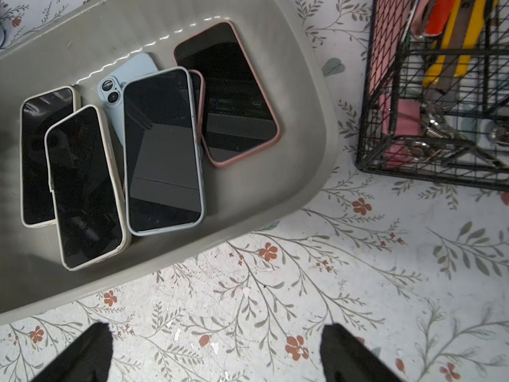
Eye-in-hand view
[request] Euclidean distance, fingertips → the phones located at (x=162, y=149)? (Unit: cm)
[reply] 18.4 cm
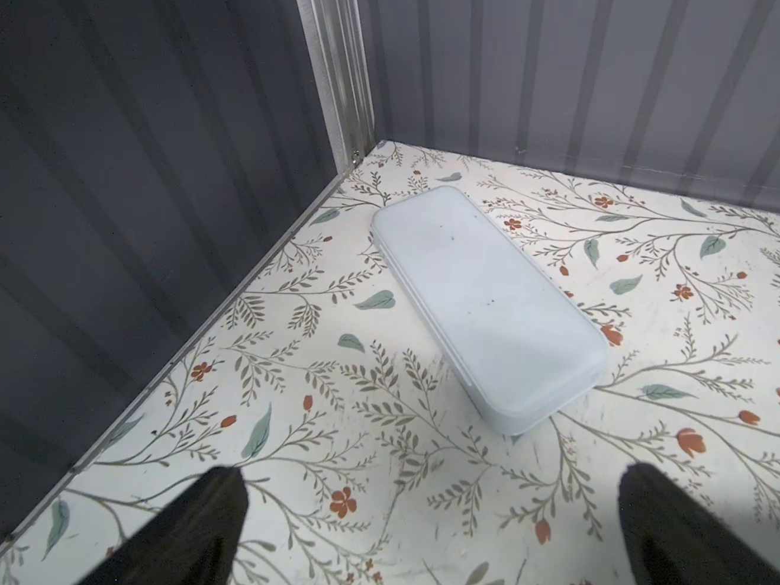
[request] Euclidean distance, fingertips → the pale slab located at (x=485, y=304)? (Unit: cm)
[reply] 18.3 cm
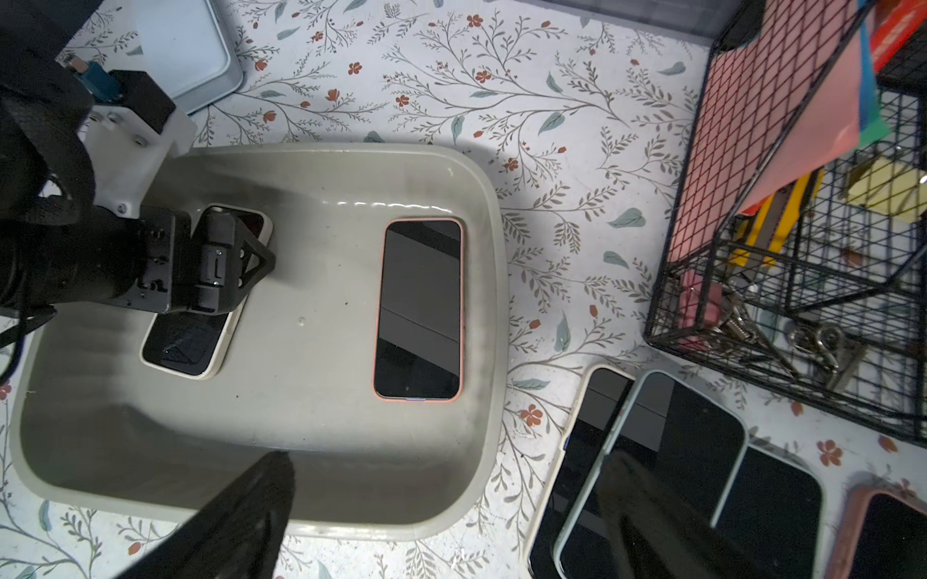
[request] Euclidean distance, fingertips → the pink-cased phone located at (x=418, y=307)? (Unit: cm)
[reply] 19.3 cm
